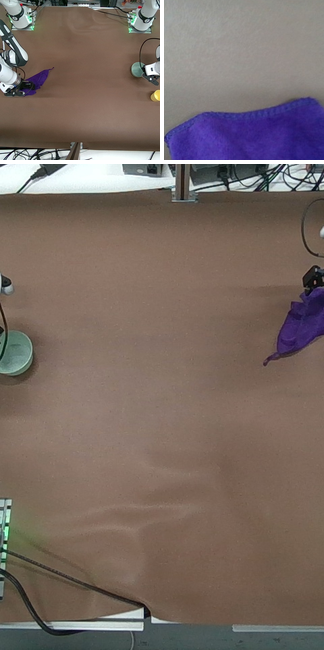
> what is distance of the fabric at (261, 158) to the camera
Around 150 mm.
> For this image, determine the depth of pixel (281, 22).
Somewhere near 171 mm.
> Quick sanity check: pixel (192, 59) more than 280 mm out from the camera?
no
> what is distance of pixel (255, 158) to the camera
Estimated at 151 mm.
